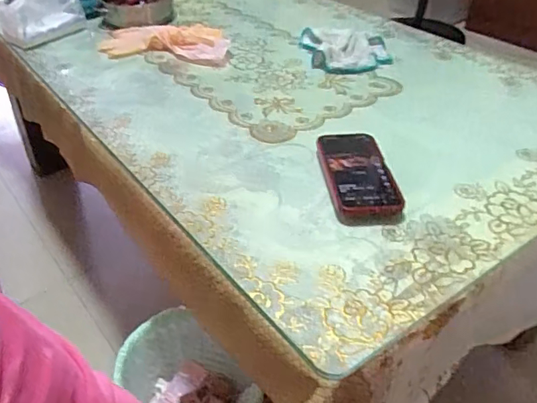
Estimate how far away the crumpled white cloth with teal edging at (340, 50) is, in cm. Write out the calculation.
Edges: (301, 47), (387, 51)
Physical size across the line of sight ≈ 16.2 cm
Apparent size = sqrt((387 - 301)^2 + (51 - 47)^2) = 86 px
Focal length ≈ 510 px
Distance = focal length * physical size / apparent size = 510 * 16.2 / 86 = 96.1 cm
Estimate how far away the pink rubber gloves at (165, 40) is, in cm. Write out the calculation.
Edges: (101, 41), (227, 51)
Physical size across the line of sight ≈ 25.5 cm
Apparent size = sqrt((227 - 101)^2 + (51 - 41)^2) = 126 px
Distance = focal length * physical size / apparent size = 510 * 25.5 / 126 = 103.2 cm
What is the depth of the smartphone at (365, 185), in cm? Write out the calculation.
Edges: (346, 133), (375, 224)
Physical size across the line of sight ≈ 12.2 cm
Apparent size = sqrt((375 - 346)^2 + (224 - 133)^2) = 96 px
Distance = focal length * physical size / apparent size = 510 * 12.2 / 96 = 64.8 cm
